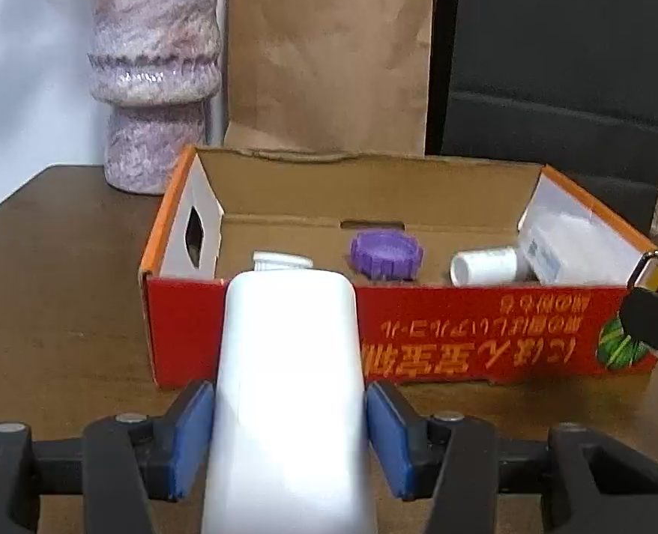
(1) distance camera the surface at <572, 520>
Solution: It's about 6.6 cm away.
